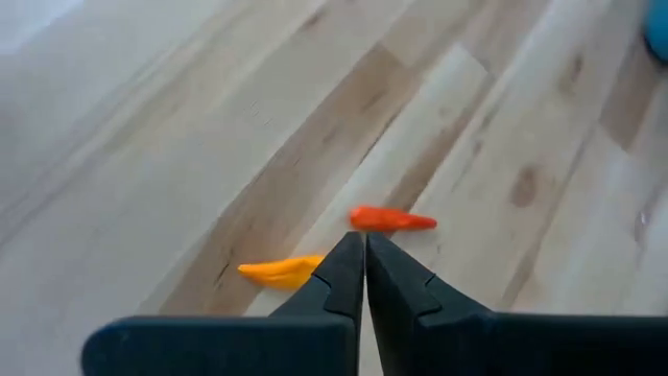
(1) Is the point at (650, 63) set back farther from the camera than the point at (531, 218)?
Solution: Yep
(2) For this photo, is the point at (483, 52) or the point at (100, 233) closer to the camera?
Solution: point at (100, 233)
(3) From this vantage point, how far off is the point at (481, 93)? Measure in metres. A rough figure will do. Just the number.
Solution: 0.25
